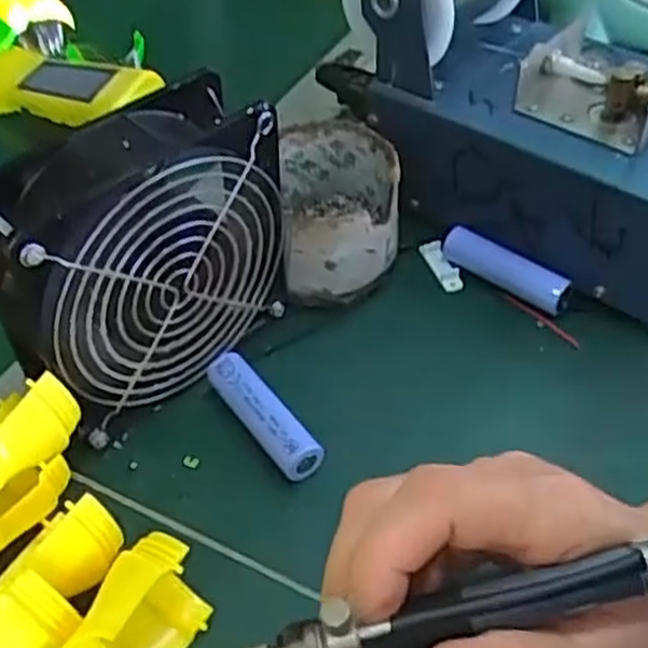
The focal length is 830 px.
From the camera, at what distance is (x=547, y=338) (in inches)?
15.59

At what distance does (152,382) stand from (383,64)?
0.640 feet

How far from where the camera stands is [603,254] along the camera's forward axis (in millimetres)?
382

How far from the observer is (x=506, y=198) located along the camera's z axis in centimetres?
39.8

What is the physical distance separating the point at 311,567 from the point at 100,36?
858 millimetres

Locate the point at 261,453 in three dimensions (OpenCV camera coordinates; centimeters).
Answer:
(-2.6, 5.4, 34.7)

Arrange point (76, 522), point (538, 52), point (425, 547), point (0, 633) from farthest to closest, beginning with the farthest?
point (538, 52) > point (76, 522) > point (0, 633) > point (425, 547)

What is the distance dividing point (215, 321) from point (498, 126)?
0.160 metres

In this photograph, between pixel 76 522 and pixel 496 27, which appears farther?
pixel 496 27

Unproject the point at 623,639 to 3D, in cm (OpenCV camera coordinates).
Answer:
(8.4, 8.8, 23.3)

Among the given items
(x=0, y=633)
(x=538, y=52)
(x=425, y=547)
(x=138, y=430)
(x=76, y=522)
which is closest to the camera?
(x=425, y=547)

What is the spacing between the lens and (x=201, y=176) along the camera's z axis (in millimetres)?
309

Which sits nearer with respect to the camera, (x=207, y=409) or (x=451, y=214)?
(x=207, y=409)

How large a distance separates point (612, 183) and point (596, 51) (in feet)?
0.343

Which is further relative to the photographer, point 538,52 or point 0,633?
point 538,52

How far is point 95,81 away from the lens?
49.6 centimetres

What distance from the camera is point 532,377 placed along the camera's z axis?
15.27 inches

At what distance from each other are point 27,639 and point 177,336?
0.137m

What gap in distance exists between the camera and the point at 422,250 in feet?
1.421

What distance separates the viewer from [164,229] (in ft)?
1.026

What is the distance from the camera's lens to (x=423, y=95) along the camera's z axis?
40.7 centimetres

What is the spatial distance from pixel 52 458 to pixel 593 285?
9.99 inches

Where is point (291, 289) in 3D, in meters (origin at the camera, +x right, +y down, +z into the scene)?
(-0.016, -0.016, 0.398)
